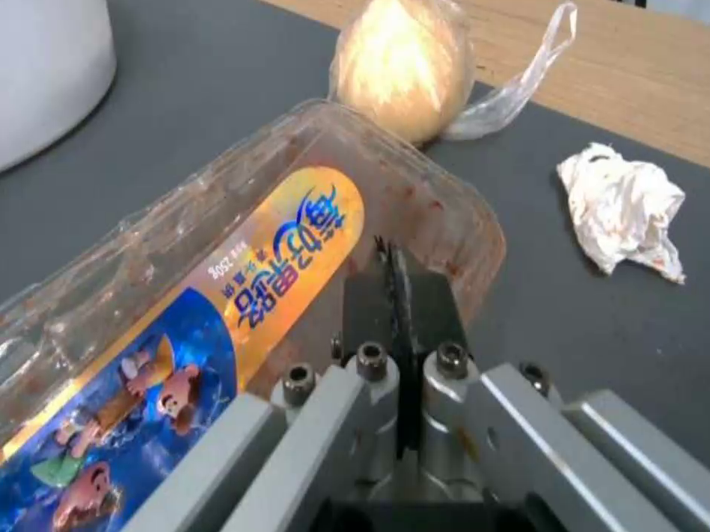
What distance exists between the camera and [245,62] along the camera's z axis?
280 millimetres

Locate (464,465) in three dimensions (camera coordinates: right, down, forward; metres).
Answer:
(0.027, 0.037, 0.091)

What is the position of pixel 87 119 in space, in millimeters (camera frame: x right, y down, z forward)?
(-172, -71, 233)

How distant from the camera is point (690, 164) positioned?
22.5 cm

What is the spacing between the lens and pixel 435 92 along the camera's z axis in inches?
7.77

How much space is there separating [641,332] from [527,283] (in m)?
0.049

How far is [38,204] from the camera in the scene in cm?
19.0

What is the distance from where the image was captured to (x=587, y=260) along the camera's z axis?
0.588 ft

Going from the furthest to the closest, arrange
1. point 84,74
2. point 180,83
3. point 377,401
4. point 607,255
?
point 180,83 > point 84,74 > point 607,255 > point 377,401

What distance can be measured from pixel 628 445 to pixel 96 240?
21.2 centimetres

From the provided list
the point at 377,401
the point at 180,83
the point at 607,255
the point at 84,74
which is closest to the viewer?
the point at 377,401

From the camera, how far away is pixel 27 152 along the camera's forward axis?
20.1cm

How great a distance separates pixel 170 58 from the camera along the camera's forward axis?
0.280 meters

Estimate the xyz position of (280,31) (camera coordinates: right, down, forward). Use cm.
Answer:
(-6.5, -15.4, 31.4)

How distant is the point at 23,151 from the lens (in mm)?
199

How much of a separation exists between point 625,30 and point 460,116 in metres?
0.252

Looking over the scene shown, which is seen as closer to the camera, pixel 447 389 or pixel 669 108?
pixel 447 389

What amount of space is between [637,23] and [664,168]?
20.9 cm

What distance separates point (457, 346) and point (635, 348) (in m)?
0.110

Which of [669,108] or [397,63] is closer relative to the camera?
[397,63]

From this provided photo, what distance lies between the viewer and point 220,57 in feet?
0.934

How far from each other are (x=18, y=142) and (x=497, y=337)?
25.6 cm

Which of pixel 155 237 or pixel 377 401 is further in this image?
pixel 155 237
